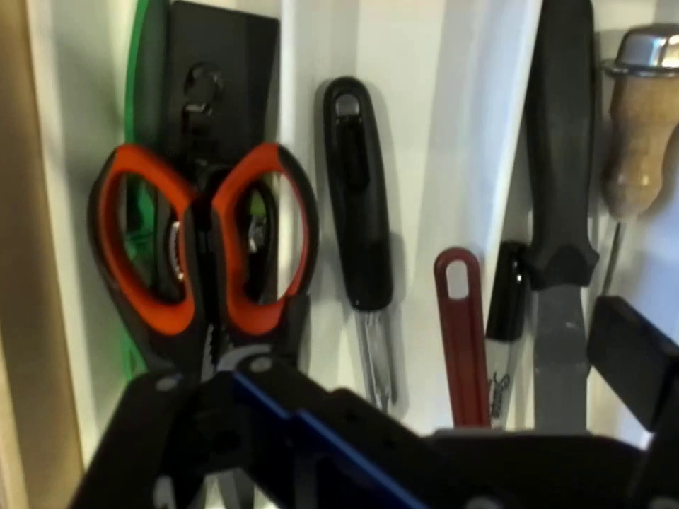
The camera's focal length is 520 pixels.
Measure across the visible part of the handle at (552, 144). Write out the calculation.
Actual size: about 2.5 cm
Edges: (528, 144), (592, 144)
Size in pixels = 592 - 528 = 64 px
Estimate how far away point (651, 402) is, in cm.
12.7
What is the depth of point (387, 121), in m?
0.232
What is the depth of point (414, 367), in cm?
29.1
